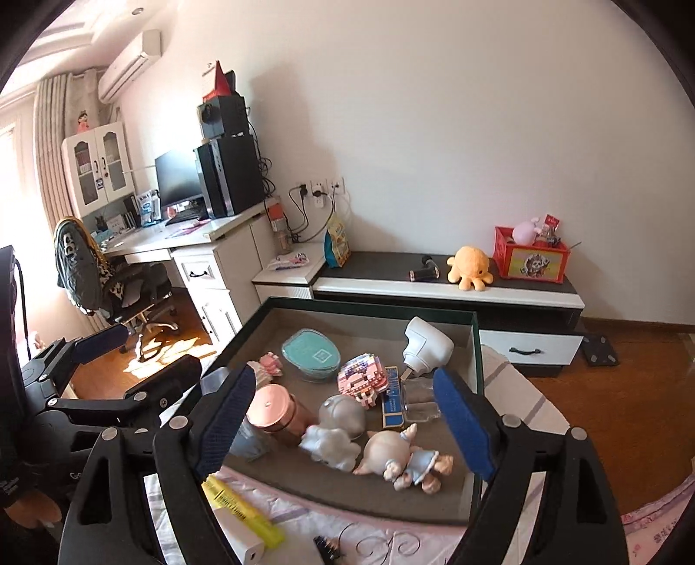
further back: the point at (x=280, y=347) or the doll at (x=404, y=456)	the point at (x=280, y=347)
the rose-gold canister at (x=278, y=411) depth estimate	8 inches
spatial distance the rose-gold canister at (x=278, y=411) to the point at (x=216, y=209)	45 inches
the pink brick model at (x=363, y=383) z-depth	10 inches
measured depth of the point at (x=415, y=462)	7 inches
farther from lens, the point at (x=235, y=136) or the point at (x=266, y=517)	the point at (x=235, y=136)
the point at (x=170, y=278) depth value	79 inches
